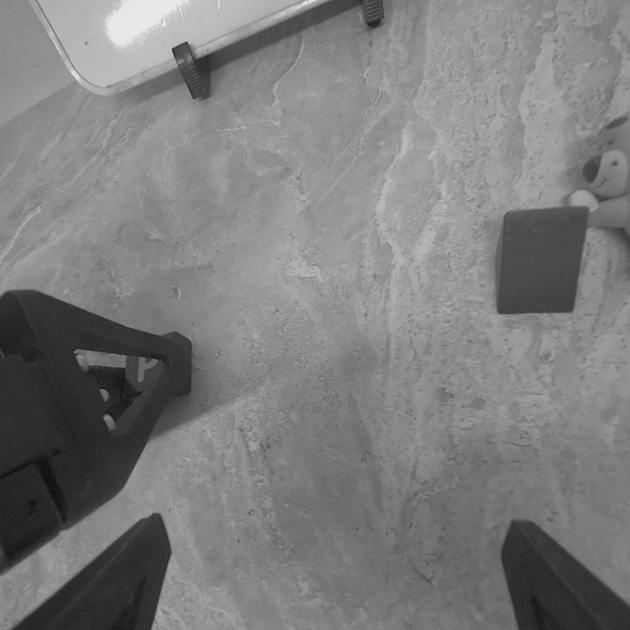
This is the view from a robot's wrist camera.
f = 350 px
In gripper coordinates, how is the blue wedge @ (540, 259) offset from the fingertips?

Right: 85 millimetres, up: 48 millimetres, forward: 83 millimetres

